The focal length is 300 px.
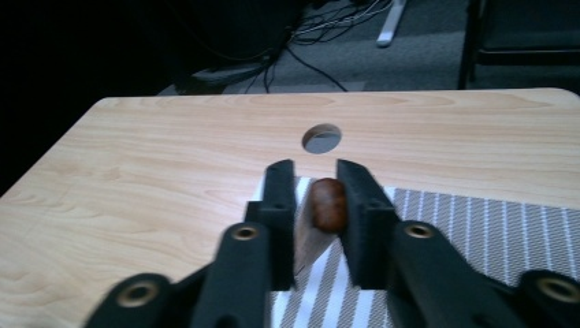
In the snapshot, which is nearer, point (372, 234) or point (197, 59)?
point (372, 234)

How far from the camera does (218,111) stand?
471 mm

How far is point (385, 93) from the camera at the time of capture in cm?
37.6

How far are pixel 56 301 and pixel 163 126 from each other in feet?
0.910

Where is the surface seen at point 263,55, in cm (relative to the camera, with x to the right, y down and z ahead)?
(-15.0, -62.1, 169.9)

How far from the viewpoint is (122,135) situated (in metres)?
0.519

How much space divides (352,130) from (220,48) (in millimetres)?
1455

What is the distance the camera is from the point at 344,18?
5.988 ft

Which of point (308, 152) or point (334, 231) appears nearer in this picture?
point (334, 231)

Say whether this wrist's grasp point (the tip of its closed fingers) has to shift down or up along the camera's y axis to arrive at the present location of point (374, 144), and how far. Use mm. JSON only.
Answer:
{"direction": "up", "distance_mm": 28}

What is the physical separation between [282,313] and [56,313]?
0.265 m

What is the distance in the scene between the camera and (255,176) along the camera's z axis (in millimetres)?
359

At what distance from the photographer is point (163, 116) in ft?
1.692

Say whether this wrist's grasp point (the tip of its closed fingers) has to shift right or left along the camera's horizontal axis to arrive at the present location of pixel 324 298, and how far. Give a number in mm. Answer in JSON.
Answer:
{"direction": "right", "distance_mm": 21}

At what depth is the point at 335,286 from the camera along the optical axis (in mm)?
250

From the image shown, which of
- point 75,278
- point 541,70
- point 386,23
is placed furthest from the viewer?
point 386,23

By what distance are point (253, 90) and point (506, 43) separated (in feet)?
3.937

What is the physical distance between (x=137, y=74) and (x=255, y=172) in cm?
149.6

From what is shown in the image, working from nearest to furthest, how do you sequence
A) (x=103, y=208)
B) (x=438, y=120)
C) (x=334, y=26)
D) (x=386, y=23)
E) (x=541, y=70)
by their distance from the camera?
(x=438, y=120), (x=103, y=208), (x=541, y=70), (x=386, y=23), (x=334, y=26)

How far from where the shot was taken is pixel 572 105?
0.932ft

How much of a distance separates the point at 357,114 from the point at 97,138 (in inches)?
18.53

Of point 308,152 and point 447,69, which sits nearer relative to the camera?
point 308,152

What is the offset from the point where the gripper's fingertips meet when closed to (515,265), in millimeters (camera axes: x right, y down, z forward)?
(159, 69, 107)

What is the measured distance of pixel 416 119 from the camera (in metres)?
0.334

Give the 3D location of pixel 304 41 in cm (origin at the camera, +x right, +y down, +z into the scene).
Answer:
(9.0, -74.4, 180.7)

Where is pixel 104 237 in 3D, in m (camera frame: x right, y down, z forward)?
(-0.235, 0.094, 0.376)

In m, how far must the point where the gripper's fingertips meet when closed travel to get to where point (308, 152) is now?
0.244
